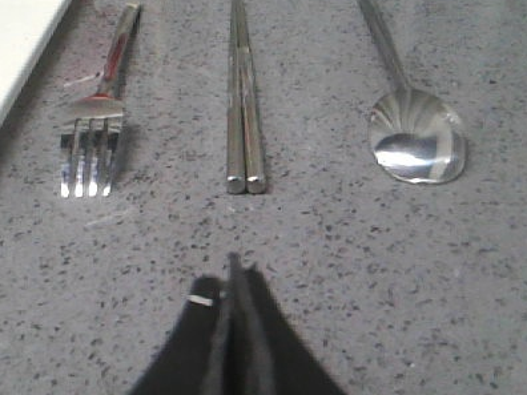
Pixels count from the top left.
After rotating the image 360 degrees, is the spoon at (409, 107) on the left or right of the chopsticks at (244, 96)? Answer: right
If the spoon at (409, 107) is dragged toward the chopsticks at (244, 96), which side of the spoon at (409, 107) leads, right or left? Answer: left
Is the strip of image to the left of the fork at (99, 115) wider than the strip to its right? Answer: no
